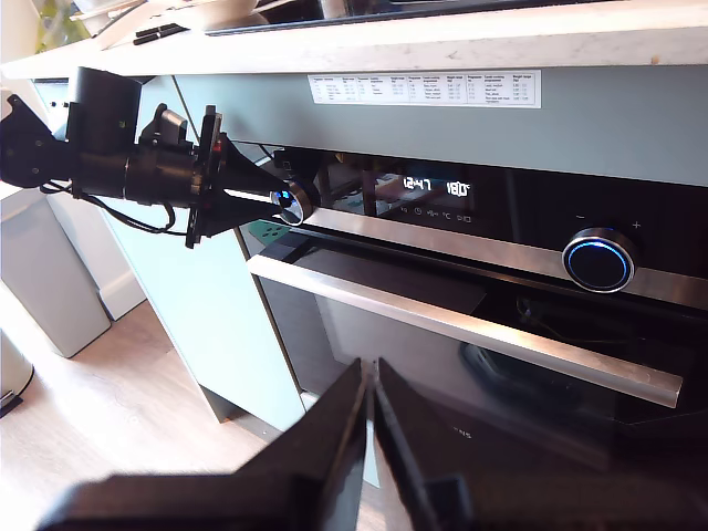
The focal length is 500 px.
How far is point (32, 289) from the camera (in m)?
1.58
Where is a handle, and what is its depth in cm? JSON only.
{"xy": [465, 325], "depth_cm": 53.2}
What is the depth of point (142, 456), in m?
1.37
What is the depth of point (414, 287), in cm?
60.0
